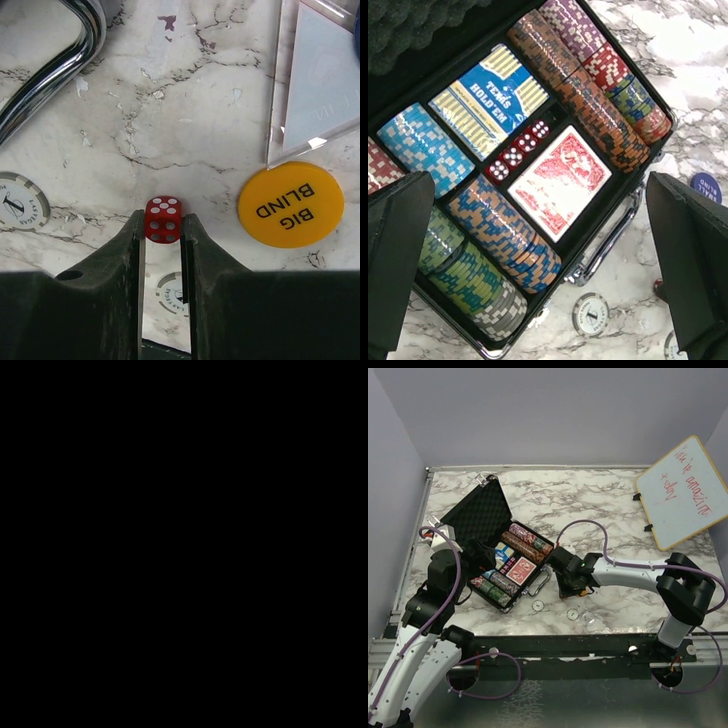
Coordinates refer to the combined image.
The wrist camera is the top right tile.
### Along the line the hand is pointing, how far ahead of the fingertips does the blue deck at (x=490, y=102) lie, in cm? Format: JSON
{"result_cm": 15.0}

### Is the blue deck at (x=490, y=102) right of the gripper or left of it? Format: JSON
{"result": "left"}

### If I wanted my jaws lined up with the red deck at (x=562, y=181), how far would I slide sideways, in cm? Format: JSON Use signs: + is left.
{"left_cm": -1.2}

